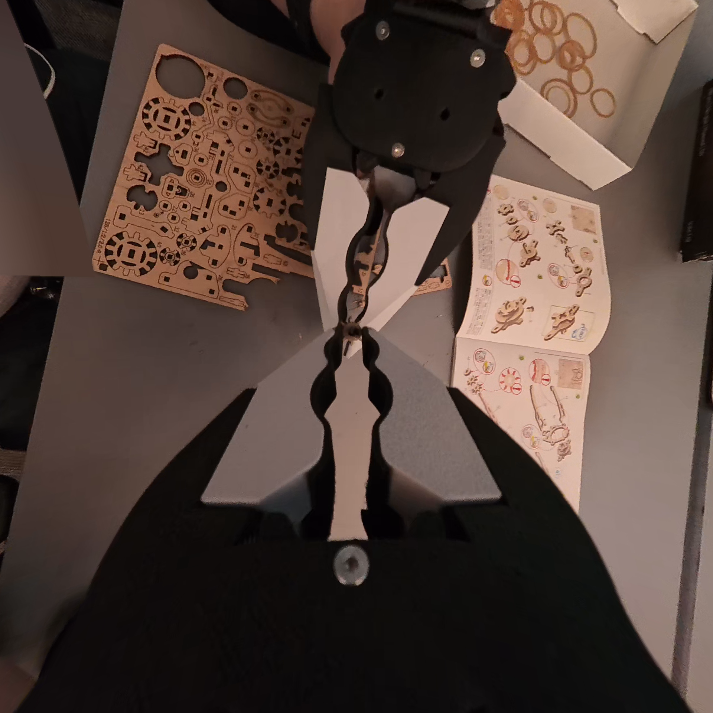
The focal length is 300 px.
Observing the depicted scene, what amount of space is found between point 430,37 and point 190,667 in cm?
19.5

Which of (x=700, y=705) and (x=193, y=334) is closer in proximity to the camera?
(x=193, y=334)

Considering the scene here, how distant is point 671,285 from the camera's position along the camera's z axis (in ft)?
1.022

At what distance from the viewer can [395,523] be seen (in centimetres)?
24.1

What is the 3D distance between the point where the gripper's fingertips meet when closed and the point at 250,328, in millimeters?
102

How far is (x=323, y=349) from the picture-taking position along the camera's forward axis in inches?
4.52

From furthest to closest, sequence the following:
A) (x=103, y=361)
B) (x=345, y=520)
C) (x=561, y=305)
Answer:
(x=561, y=305) > (x=345, y=520) > (x=103, y=361)

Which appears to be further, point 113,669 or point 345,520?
point 345,520

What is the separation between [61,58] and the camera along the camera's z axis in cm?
30.4

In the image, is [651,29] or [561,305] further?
[651,29]

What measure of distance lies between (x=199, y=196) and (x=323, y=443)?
216 millimetres

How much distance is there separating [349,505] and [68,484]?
0.188m

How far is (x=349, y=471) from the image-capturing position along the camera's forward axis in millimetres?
235

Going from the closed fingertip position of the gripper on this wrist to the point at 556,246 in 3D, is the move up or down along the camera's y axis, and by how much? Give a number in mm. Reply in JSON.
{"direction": "up", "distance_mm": 86}

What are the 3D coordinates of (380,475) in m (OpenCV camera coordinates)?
(0.006, 0.030, 0.075)

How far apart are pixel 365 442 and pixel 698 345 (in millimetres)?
375

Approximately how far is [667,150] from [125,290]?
1.713ft

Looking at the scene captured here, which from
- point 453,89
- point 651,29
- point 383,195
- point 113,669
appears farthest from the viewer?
point 651,29

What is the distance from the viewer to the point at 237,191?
0.710 feet

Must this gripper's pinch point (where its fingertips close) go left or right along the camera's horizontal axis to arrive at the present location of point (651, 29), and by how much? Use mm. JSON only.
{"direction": "right", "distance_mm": 298}

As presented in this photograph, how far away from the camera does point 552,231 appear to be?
27.0 cm

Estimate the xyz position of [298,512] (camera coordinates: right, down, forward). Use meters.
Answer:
(-0.014, 0.037, 0.071)

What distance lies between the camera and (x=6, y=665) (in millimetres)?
182

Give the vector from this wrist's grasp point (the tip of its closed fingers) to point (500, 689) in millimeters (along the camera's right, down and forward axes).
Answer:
(20, 56, -115)

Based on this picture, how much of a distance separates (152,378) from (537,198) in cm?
35.0

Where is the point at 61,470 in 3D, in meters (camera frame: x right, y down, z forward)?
(-0.190, 0.073, 0.192)

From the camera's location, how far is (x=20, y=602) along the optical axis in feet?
0.611
